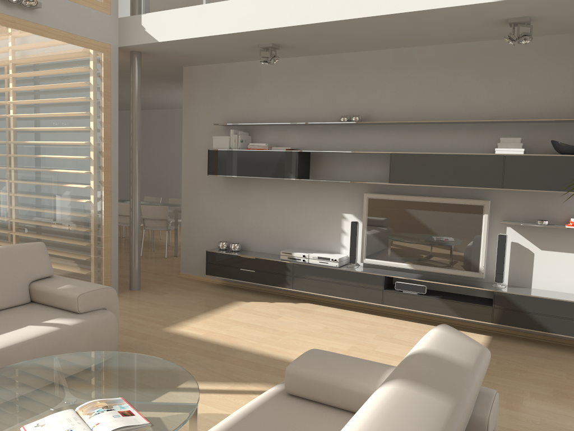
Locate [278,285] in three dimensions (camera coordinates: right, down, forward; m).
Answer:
(-0.10, 0.77, 5.50)

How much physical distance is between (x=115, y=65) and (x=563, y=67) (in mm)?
4352

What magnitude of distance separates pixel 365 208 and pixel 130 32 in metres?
3.07

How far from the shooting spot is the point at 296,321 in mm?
4805

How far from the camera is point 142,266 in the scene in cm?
711

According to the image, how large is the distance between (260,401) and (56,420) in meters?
0.87

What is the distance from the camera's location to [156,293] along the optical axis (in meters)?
5.65

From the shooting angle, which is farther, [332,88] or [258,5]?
[332,88]

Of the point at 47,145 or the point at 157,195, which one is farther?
the point at 157,195

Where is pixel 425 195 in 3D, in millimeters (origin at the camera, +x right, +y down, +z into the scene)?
(1379, -198, 4940)

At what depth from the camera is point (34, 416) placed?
2.17 m

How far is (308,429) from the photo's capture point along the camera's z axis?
79.8 inches

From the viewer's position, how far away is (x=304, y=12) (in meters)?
4.24

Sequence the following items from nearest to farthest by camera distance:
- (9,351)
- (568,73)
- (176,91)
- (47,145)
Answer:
(9,351)
(568,73)
(47,145)
(176,91)

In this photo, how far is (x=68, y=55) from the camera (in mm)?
4806

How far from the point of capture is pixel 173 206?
8362 mm

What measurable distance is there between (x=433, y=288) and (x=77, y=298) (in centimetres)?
330

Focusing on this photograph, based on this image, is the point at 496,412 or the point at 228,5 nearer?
the point at 496,412

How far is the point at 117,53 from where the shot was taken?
533cm

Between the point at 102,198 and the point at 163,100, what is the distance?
16.2 feet

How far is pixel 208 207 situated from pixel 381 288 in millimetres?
2485

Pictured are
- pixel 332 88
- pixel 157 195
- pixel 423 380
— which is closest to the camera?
pixel 423 380

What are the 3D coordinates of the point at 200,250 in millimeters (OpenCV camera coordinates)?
(-1112, 450, 6380)
